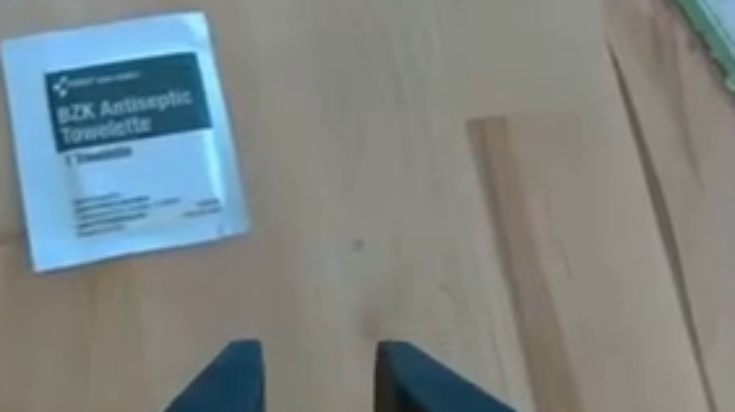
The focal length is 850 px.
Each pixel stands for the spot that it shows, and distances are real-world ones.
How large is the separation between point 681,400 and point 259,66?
130 millimetres

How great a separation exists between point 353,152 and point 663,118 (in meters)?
0.083

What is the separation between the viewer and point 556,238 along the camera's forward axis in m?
0.215

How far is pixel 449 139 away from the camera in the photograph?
0.705 feet

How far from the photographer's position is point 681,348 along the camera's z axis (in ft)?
0.709

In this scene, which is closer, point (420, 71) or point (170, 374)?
point (170, 374)

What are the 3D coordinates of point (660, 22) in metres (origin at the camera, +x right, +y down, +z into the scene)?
(0.077, -0.049, 0.238)

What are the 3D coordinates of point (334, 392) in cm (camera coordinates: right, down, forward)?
(-0.8, 4.3, 19.2)

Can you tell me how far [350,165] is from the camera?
20.7 centimetres

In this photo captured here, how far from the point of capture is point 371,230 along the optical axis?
20.4cm

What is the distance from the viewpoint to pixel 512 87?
22.3 centimetres

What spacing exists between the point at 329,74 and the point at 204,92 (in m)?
0.032

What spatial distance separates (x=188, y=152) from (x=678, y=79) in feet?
0.427

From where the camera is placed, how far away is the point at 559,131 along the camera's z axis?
0.731ft

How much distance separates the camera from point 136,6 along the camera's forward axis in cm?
20.3

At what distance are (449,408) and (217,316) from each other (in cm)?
11.2

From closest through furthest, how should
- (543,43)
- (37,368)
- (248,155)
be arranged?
(37,368) < (248,155) < (543,43)

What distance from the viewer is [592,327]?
0.212m

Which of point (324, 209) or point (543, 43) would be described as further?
point (543, 43)

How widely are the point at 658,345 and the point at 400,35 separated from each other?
0.325ft

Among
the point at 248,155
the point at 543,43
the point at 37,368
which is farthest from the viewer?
the point at 543,43

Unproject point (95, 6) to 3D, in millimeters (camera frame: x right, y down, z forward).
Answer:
(-66, -48, 201)

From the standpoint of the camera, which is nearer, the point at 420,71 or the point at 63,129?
the point at 63,129
